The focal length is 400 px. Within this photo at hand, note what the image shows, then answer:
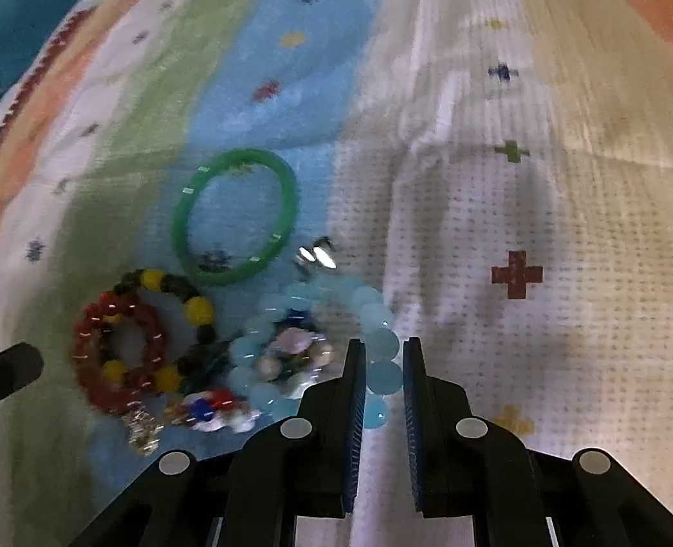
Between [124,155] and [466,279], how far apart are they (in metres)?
0.249

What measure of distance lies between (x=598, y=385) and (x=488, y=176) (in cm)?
9.9

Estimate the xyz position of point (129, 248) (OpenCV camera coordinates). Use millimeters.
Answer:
(-126, -14, 216)

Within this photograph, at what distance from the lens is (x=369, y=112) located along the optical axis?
193 mm

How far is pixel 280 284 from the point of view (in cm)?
17.5

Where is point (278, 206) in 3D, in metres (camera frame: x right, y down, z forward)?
(-0.029, -0.032, 0.190)

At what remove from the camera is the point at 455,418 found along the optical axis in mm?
83

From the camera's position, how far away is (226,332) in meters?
0.176

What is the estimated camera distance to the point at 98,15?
1.439 feet

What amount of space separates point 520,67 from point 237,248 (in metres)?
0.179

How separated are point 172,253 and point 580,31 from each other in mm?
280

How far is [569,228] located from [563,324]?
4.1 cm

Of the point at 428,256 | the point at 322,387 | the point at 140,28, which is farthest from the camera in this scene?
the point at 140,28

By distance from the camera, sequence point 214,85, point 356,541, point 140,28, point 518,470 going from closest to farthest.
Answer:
point 518,470 < point 356,541 < point 214,85 < point 140,28

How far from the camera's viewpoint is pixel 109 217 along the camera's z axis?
0.233 m

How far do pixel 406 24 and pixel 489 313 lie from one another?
19.3cm

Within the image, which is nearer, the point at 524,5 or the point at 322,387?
the point at 322,387

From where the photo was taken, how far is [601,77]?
0.162 metres

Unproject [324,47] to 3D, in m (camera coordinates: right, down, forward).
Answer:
(-0.012, -0.146, 0.229)

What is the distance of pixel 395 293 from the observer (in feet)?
0.509

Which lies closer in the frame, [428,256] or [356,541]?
[356,541]

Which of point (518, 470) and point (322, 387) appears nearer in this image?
point (518, 470)

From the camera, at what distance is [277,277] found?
0.580ft
